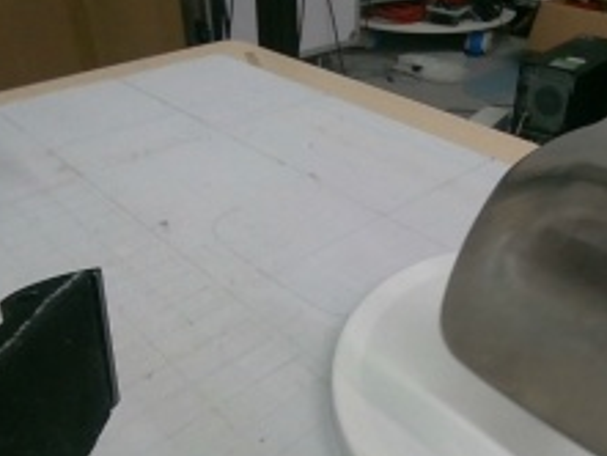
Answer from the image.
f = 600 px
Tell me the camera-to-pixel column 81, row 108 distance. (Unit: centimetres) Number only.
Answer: 59.1
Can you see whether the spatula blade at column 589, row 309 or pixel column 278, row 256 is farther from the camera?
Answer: pixel column 278, row 256
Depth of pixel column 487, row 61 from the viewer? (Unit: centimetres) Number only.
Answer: 290.9
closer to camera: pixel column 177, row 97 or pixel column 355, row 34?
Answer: pixel column 177, row 97
